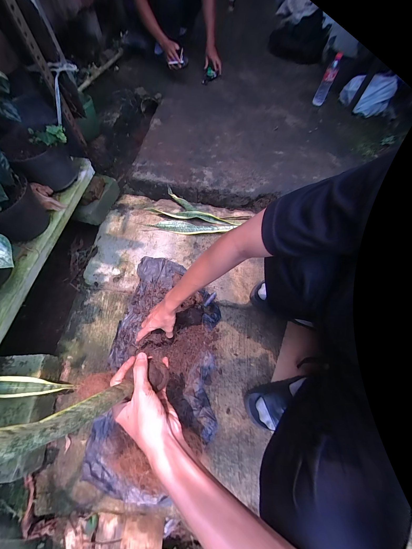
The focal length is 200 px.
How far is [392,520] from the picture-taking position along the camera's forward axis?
8.60 inches

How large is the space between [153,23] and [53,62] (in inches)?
56.71

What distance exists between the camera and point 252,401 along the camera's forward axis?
1.881ft

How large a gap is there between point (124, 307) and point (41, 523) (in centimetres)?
54.9

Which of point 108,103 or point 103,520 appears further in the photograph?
point 108,103

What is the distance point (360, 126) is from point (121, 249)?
1506 millimetres

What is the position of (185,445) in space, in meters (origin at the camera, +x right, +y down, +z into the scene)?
(-0.025, 0.212, 0.247)

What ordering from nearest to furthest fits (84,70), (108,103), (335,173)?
1. (335,173)
2. (108,103)
3. (84,70)

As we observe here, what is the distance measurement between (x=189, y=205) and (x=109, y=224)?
1.135ft

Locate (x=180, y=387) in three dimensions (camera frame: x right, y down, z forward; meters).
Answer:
(-0.075, 0.325, 0.576)

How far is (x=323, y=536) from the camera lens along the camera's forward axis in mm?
197

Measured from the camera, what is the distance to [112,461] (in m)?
0.488

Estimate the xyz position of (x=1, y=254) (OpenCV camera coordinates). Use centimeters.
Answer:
(-37.6, -3.7, 36.9)

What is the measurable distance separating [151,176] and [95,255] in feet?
1.603

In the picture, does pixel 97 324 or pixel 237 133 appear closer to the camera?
pixel 97 324

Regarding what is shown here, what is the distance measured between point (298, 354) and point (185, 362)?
0.355m

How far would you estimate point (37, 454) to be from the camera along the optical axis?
0.485 meters

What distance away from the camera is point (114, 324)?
65.1 centimetres

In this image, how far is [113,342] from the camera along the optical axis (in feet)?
2.060

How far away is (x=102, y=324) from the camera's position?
2.137 feet

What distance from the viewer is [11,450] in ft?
0.446

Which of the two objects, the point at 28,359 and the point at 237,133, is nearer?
the point at 28,359

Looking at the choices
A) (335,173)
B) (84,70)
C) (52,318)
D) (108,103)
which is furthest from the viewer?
(84,70)
